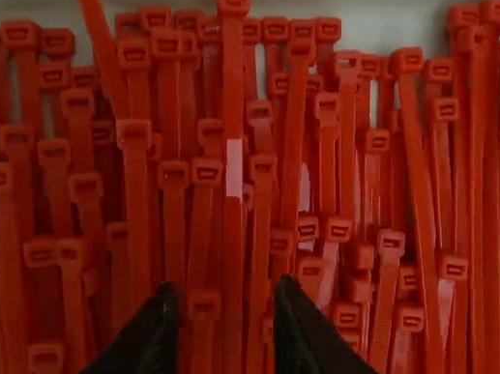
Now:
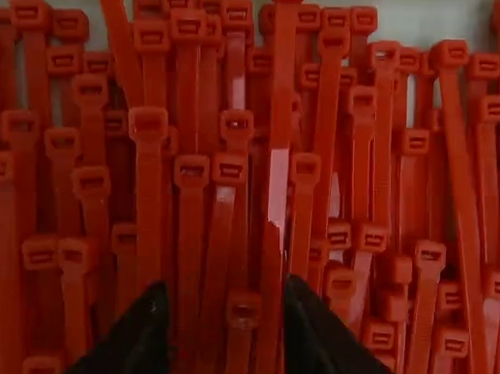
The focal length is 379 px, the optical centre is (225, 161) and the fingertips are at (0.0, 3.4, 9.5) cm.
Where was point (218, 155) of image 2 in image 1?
[196, 159]
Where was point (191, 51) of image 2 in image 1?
[171, 67]
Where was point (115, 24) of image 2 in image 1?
[100, 43]
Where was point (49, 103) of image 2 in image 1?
[41, 116]
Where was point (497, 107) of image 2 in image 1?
[449, 109]
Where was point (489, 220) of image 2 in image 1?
[443, 211]
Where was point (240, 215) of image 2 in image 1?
[217, 212]
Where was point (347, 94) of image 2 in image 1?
[314, 100]
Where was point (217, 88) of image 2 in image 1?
[194, 98]
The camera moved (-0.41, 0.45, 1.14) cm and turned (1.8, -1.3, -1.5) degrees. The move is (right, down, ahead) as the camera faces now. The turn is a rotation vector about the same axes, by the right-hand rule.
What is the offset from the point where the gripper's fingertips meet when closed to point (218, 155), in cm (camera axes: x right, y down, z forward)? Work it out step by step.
Same point in image 1: (196, 159)
Lens distortion: small
With the camera's turn undone = (196, 159) rotated by (-1.8, 1.3, 1.5) degrees = (205, 170)
Disparity in y = 170 - 155 = 15 px
Pixels from centre = 170 - 161 = 9 px
Depth = (focal length · move down - pixels from centre · move ahead) / disparity = (379 · 0.45 - 9 · 1.14) / 15 = (170.55 - 10.26) / 15 = 160.29 / 15 = 10.7 cm
Right of the camera = (x - centre x) · depth / focal length = (218 - 225) · 10.7 / 379 = -0.2 cm
Down from the camera = (y - centre y) · depth / focal length = (155 - 161) · 10.7 / 379 = -0.2 cm
Offset = (right, down, depth) - fingertips = (-0.2, -0.2, 10.7) - (0.0, 3.4, 9.5) = (-0.2, -3.6, 1.2) cm
Between the fingers? no
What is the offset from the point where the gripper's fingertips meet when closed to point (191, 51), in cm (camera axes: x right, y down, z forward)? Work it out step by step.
Same point in image 1: (171, 67)
Lens distortion: small
With the camera's turn undone = (171, 67) rotated by (-1.8, 1.3, 1.5) degrees = (182, 79)
Disparity in y = 79 - 51 = 28 px
Pixels from centre = 79 - 161 = -82 px
Depth = (focal length · move down - pixels from centre · move ahead) / disparity = (379 · 0.45 - (-82) · 1.14) / 28 = (170.55 - (-93.48)) / 28 = 264.03 / 28 = 9.4 cm
Right of the camera = (x - centre x) · depth / focal length = (191 - 225) · 9.4 / 379 = -0.8 cm
Down from the camera = (y - centre y) · depth / focal length = (51 - 161) · 9.4 / 379 = -2.7 cm
Offset = (right, down, depth) - fingertips = (-0.8, -2.7, 9.4) - (0.0, 3.4, 9.5) = (-0.8, -6.1, -0.1) cm
Between the fingers? no
